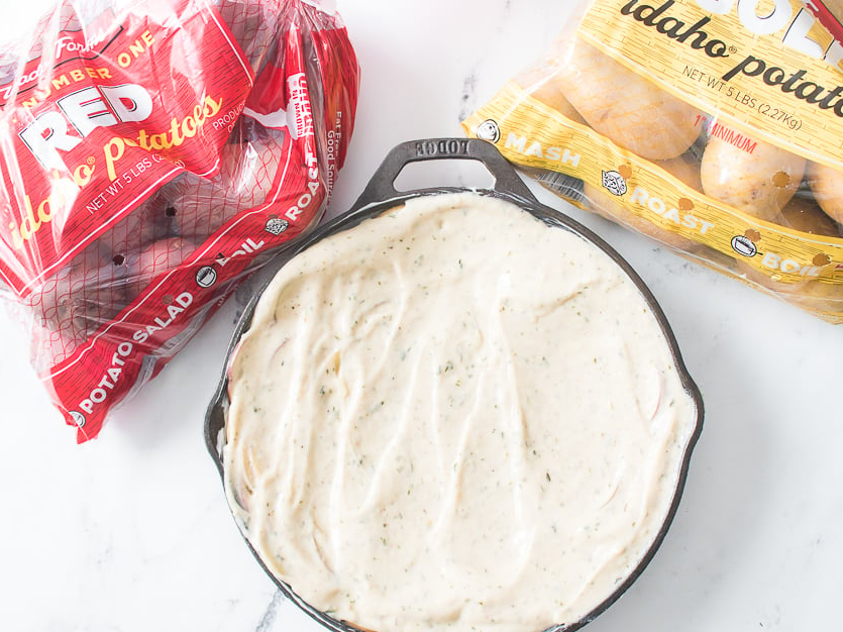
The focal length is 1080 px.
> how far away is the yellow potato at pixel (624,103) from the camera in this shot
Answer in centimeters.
approx. 65.4 centimeters
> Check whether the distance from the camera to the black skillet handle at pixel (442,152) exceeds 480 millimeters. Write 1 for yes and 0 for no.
1
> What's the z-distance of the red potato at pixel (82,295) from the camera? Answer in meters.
approx. 0.654 meters
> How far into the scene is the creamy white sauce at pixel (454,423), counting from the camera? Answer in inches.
approx. 27.7 inches
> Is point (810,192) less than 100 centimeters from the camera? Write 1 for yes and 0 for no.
1
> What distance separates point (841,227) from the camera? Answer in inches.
approx. 25.3 inches
